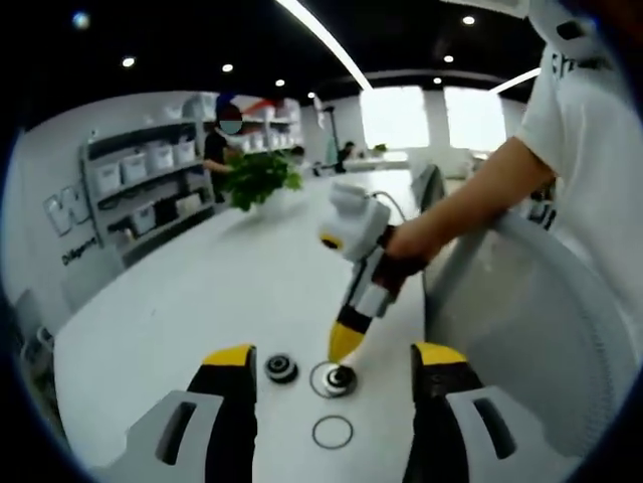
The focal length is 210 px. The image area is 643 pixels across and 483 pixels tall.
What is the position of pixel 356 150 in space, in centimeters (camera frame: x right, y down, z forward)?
(68.3, -242.4, 493.3)

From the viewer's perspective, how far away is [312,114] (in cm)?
461.9

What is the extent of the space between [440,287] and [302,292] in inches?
10.19

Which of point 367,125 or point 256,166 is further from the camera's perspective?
point 367,125

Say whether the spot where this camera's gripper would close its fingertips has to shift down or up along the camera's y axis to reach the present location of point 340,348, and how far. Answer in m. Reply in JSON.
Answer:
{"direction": "down", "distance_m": 0.044}

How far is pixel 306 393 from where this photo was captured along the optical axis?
0.722 feet

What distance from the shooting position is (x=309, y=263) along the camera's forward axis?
51.9 centimetres

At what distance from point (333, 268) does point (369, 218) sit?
0.915 ft

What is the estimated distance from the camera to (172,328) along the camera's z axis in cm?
34.0

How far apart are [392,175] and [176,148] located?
2.202 m

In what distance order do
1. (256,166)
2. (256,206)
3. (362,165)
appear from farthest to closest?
(362,165) → (256,206) → (256,166)

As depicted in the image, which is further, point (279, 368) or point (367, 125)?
point (367, 125)

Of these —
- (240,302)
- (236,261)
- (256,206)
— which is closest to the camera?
(240,302)

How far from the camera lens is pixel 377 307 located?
7.94 inches

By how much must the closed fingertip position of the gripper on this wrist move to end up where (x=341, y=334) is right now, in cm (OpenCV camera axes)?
(0.9, 2.8, 8.6)

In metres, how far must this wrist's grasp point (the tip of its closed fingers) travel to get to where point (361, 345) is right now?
0.189

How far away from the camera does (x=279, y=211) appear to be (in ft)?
3.044

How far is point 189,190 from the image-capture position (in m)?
2.438

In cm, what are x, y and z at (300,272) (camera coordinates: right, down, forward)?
(-6.4, 5.6, 48.7)

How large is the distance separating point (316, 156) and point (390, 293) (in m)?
5.353

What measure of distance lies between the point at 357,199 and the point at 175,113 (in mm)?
2644

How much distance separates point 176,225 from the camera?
2234 mm

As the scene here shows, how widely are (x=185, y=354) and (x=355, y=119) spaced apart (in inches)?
220.90

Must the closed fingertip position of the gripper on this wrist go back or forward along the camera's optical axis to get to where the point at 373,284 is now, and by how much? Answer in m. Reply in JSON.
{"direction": "forward", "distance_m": 0.087}

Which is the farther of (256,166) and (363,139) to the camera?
(363,139)

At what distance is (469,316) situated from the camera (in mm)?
242

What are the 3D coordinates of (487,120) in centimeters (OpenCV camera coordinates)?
(382.1, -306.3, 339.2)
